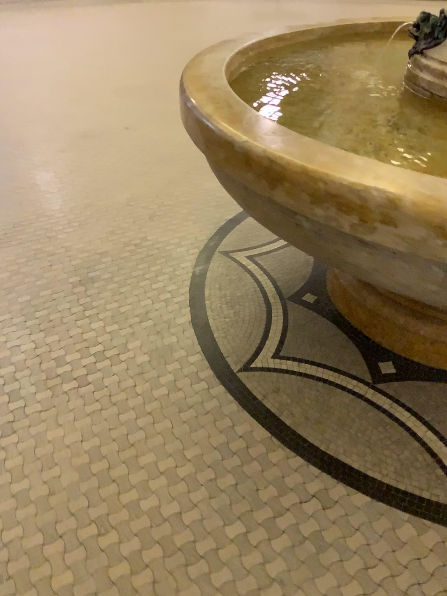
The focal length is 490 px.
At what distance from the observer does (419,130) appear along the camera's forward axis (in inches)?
55.2

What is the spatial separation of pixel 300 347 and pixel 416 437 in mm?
462

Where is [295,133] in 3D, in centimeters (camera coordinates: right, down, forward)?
(22, -47, 146)

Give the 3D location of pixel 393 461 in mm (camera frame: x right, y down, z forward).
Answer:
(460, 456, 1324)

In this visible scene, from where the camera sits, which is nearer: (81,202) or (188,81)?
(188,81)

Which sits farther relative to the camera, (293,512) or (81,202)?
(81,202)

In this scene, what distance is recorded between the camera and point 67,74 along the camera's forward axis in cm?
443

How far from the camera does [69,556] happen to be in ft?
3.70

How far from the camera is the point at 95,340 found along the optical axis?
1.69 m

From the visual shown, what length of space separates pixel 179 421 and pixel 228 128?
2.70 feet

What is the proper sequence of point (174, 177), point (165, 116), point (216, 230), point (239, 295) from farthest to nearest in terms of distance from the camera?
point (165, 116) → point (174, 177) → point (216, 230) → point (239, 295)

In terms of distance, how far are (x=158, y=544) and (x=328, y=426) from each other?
0.56 m

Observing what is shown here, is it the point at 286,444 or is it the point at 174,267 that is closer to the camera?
the point at 286,444

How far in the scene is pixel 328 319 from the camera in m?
1.80

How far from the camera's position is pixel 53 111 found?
364 cm

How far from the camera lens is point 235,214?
2.42 meters

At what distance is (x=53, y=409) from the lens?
4.78ft

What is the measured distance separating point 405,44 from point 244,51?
735mm

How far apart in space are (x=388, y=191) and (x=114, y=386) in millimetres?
1038

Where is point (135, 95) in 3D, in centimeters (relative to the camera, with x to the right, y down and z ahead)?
(-70, -157, 394)

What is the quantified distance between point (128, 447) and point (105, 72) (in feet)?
13.2

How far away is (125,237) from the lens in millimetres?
2229

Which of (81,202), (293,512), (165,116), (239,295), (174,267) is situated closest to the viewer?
(293,512)
